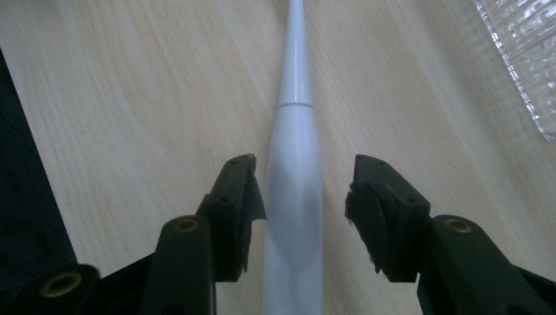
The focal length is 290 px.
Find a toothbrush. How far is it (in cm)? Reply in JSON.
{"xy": [293, 292], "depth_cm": 11.6}
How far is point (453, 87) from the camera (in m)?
0.144
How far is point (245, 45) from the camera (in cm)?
14.7
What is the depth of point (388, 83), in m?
0.144
